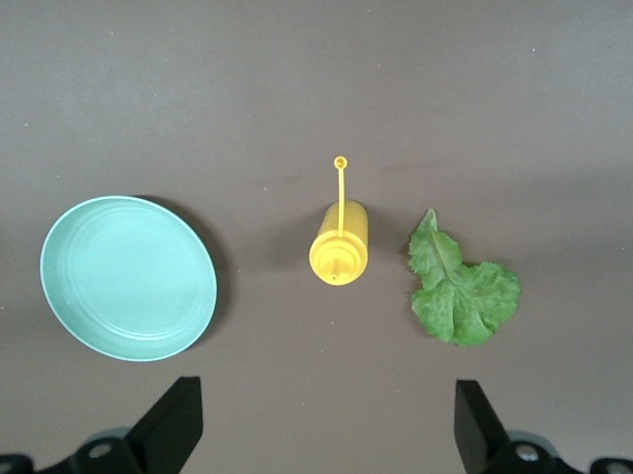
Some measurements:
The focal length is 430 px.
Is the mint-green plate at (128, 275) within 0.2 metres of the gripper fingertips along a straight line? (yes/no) no
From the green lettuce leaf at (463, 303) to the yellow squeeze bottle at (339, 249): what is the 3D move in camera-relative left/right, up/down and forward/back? left by 0.135 metres, then up by 0.068 metres, then back by 0.160 metres
